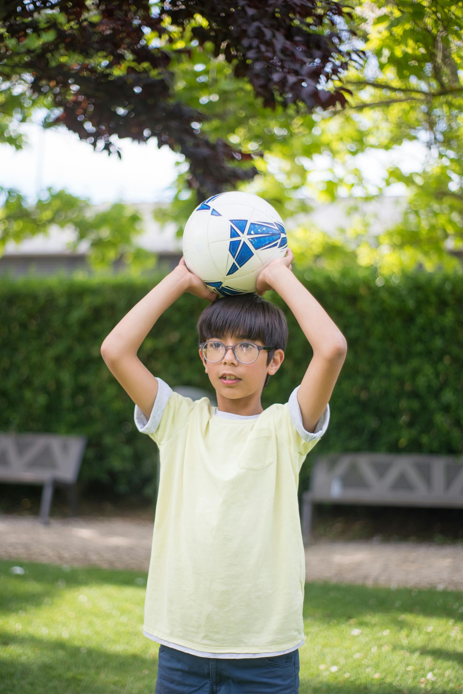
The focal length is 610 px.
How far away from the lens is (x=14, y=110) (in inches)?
205

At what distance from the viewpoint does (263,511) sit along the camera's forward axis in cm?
192

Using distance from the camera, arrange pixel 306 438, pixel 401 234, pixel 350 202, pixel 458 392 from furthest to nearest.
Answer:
pixel 350 202
pixel 401 234
pixel 458 392
pixel 306 438

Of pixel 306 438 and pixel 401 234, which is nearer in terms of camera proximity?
pixel 306 438

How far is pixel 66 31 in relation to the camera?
11.1 feet

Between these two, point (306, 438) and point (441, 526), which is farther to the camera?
point (441, 526)

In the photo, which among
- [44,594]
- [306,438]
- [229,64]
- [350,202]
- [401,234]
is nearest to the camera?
[306,438]

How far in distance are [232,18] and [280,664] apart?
107 inches

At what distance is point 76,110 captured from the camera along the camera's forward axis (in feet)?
11.8

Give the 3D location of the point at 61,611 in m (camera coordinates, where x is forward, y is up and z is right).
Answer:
(4.23, -1.85, -1.19)

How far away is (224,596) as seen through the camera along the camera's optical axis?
73.5 inches

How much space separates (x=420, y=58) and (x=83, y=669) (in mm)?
4088

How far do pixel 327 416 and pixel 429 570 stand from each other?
169 inches

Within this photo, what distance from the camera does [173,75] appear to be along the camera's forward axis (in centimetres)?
382

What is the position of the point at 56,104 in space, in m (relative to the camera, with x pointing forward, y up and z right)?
(3.64, 1.46, -1.05)

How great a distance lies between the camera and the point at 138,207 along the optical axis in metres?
16.8

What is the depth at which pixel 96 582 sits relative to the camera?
4.94 m

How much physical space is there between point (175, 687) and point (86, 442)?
6.22m

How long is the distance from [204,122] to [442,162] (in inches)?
127

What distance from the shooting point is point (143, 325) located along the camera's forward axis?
2081 millimetres

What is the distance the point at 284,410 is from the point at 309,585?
3.48 meters

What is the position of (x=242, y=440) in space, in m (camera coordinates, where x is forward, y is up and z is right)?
(2.04, -0.31, 0.04)

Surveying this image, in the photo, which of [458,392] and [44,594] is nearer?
[44,594]
